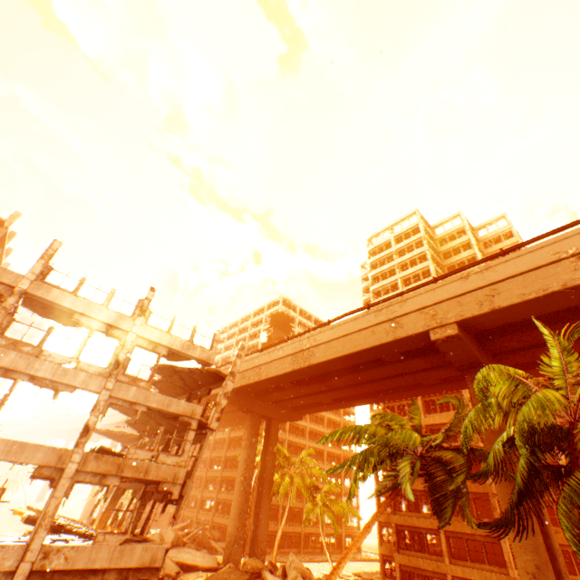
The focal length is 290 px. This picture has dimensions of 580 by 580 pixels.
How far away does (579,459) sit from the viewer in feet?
27.2

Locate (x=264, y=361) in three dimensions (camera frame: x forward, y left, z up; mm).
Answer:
(29359, 2615, -7202)

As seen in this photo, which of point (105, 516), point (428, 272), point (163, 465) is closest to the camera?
point (163, 465)

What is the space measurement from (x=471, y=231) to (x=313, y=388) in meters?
38.0

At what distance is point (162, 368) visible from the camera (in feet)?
64.6

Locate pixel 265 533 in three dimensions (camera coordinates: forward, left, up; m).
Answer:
(29.11, 2.41, -24.42)

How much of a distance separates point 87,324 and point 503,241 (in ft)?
180

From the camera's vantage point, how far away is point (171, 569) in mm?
22469

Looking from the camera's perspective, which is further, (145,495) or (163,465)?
(145,495)

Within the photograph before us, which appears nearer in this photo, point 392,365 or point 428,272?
point 392,365

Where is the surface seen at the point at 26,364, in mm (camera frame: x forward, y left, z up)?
(12070, 10958, -3112)

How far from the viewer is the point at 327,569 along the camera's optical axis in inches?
1369

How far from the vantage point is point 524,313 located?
52.8 feet

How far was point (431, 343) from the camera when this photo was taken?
19.8 m

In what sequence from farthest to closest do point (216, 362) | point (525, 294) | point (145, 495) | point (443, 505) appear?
point (216, 362) → point (145, 495) → point (525, 294) → point (443, 505)

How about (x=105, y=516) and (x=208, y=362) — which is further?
(x=105, y=516)

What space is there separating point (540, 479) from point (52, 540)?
59.7 ft

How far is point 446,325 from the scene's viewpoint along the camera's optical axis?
17.8 m

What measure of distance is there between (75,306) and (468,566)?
35.6 metres

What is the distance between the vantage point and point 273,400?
34.1 m

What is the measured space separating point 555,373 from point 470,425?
9.80 ft

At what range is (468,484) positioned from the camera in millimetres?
26875

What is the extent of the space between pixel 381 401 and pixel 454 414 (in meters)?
19.4
